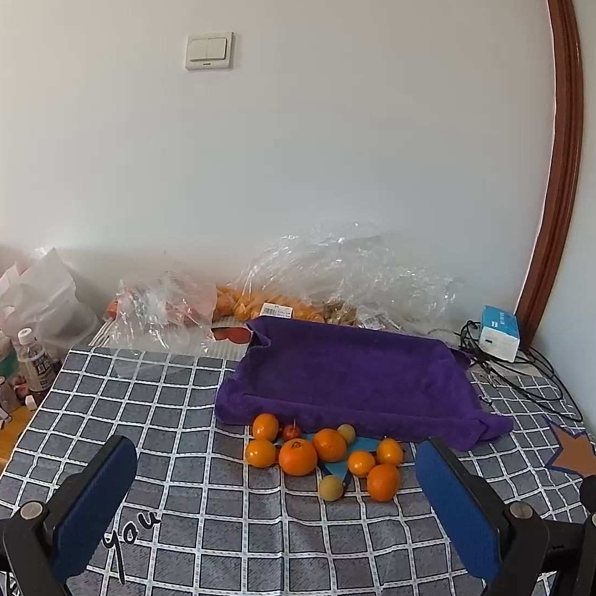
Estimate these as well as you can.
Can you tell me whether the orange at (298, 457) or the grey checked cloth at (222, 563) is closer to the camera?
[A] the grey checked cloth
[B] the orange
A
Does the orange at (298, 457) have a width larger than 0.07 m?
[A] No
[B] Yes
A
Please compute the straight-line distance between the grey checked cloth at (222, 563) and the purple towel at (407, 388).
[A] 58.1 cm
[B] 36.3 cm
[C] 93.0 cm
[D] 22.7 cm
B
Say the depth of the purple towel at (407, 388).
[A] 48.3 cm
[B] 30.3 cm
A
